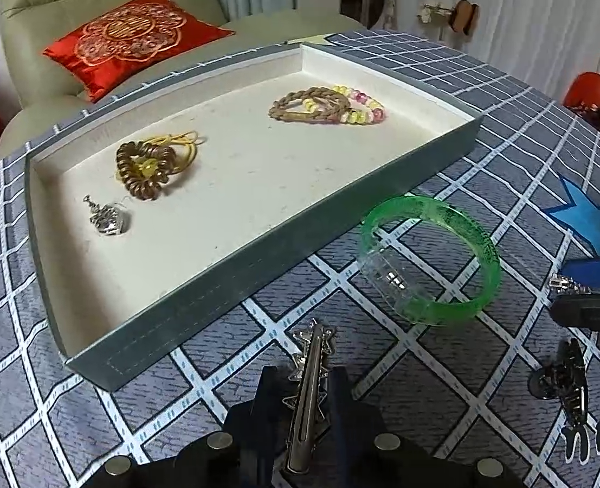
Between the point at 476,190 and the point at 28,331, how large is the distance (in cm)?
29.1

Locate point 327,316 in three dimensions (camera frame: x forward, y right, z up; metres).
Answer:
(0.143, 0.012, -0.031)

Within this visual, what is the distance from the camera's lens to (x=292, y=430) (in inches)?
4.19

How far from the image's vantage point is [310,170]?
0.206m

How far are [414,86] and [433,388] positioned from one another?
23.7 cm

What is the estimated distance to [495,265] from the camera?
15.0 cm

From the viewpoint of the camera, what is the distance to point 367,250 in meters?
0.152

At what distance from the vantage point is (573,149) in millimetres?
277

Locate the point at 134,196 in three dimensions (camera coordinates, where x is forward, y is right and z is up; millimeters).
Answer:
(188, -102, 32)

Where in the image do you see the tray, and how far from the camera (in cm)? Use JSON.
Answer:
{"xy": [204, 295], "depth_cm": 12.4}

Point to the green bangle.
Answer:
(432, 260)

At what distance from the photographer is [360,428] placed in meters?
0.077

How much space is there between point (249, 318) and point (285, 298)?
19 mm

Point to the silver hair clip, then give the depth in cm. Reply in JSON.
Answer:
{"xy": [310, 393], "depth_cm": 11.4}

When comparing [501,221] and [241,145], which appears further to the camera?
[241,145]

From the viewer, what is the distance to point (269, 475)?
0.067 meters

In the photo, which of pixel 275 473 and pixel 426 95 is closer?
pixel 275 473

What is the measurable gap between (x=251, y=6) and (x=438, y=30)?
56.05 inches

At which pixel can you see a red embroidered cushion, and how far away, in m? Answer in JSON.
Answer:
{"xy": [134, 40], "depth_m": 0.661}

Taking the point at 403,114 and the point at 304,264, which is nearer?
the point at 304,264

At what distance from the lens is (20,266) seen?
6.51 inches
